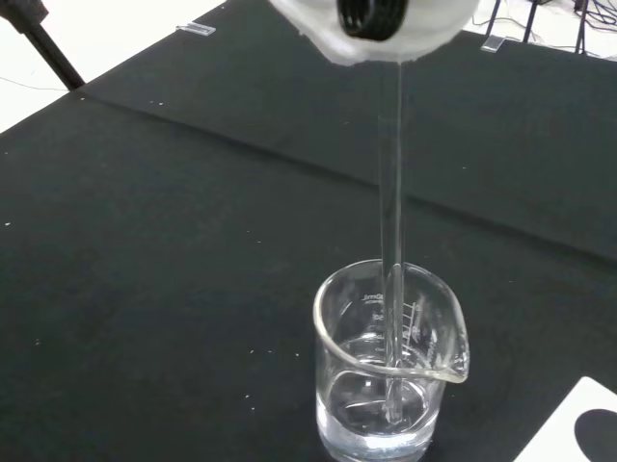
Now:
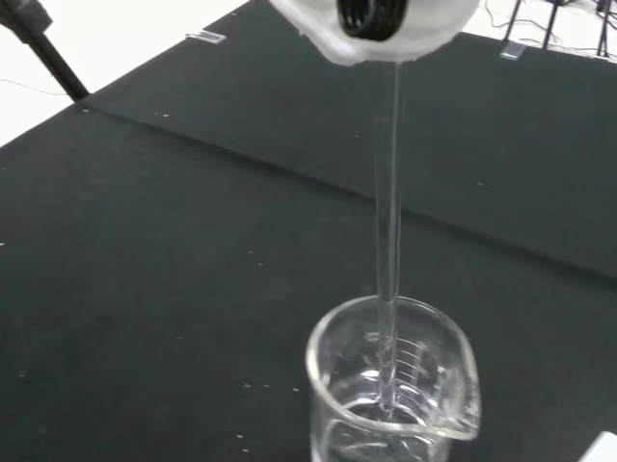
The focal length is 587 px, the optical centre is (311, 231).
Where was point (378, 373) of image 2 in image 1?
[374, 335]
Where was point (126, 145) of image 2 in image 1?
[124, 132]
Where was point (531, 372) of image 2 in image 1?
[515, 337]
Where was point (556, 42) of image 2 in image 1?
[536, 40]
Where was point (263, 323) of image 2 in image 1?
[263, 296]
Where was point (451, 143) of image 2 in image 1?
[437, 130]
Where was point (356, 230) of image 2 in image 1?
[348, 210]
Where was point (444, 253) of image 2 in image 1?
[433, 231]
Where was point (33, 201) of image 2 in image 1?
[35, 185]
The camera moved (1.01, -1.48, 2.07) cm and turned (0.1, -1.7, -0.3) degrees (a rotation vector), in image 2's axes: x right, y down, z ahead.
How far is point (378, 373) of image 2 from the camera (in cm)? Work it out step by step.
In image 1: (374, 335)
Lens distortion: small
Corrected for the turn = (374, 335) rotated by (-0.1, 1.7, 0.3) degrees = (391, 337)
Shift in y = 337 - 373 = -36 px
Pixels from centre = 337 - 231 = 106 px
Depth = (focal length * move down - pixels from centre * move ahead) / shift = (587 * (-1.48) - 106 * 2.07) / (-36) = (-868.76 - 219.42) / (-36) = -1088.18 / (-36) = 30.2 cm
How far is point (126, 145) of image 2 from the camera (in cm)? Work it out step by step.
In image 1: (124, 132)
Lens distortion: small
Corrected for the turn = (124, 132) rotated by (-0.1, 1.7, 0.3) degrees = (144, 133)
Shift in x = 144 - 126 = 18 px
Pixels from centre = 144 - 311 = -167 px
Depth = (focal length * move right - pixels from centre * move ahead) / shift = (587 * 1.01 - (-167) * 2.07) / 18 = (592.87 - (-345.69)) / 18 = 938.56 / 18 = 52.1 cm
